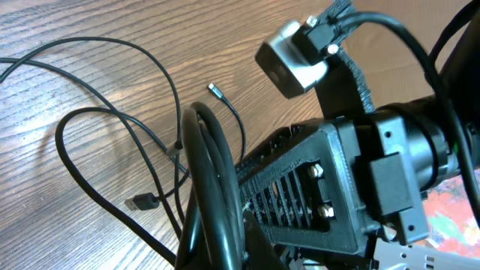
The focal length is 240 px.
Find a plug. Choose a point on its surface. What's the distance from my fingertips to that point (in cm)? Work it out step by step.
Where the fingertips would meet: at (238, 221), depth ≈ 9.5 cm
Plug: at (144, 202), depth ≈ 28.0 cm
Forward = object depth - fingertip depth = 28.0 - 9.5 = 18.5 cm
Right of the fingertips ≈ -11.0 cm
Down from the fingertips ≈ 4.3 cm
Total distance = sqrt(forward^2 + right^2 + down^2) = sqrt(18.5^2 + (-11.0)^2 + 4.3^2) = 21.9 cm
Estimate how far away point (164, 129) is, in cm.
31.9
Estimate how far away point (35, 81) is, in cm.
22.8
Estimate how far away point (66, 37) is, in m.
0.247
